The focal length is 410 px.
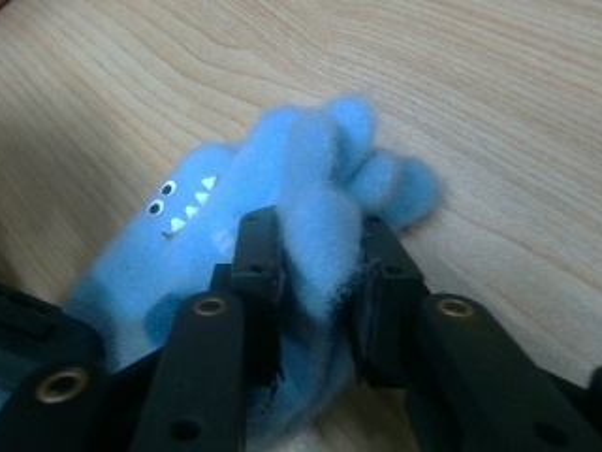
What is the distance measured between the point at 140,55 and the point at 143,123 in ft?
0.12

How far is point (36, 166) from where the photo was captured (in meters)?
0.16

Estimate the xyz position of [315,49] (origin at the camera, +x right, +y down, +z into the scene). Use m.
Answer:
(0.005, -0.063, 0.147)

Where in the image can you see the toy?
(294, 170)

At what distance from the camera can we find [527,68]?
12.6 centimetres

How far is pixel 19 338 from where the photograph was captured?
0.07 meters

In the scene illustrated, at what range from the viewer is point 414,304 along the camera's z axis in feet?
0.23

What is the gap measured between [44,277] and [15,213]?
3.4 centimetres

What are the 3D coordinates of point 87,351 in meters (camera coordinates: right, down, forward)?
(-0.045, 0.026, 0.082)

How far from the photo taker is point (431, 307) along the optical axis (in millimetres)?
69

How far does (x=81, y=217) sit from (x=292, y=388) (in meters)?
0.11

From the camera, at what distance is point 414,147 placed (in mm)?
124

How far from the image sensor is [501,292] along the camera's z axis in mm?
104

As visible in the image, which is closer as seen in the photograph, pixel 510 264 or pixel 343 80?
pixel 510 264

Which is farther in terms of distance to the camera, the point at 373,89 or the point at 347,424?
the point at 373,89

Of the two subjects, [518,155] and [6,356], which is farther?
[518,155]

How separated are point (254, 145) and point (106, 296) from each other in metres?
0.05

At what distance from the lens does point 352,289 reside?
7.8 cm
